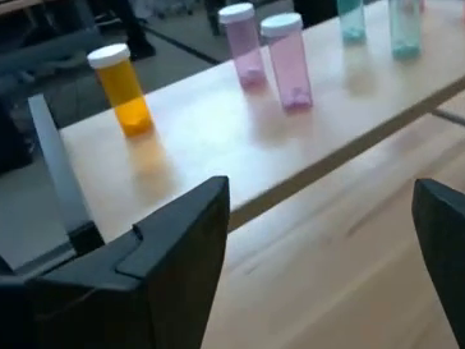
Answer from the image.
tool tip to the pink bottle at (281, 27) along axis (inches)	6.5
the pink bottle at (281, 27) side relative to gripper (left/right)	left
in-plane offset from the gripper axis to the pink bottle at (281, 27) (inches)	0.7 to the left, then 1.0 up
